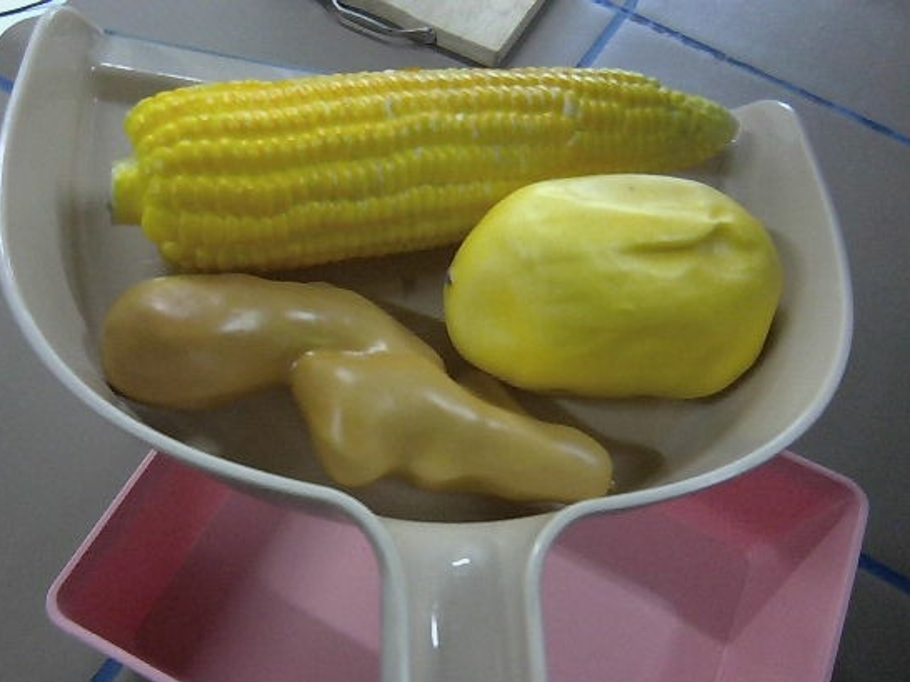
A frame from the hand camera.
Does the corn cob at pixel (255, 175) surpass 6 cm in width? Nope
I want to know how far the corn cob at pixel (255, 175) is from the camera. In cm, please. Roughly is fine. 19
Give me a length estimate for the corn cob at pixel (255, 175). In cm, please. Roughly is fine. 18
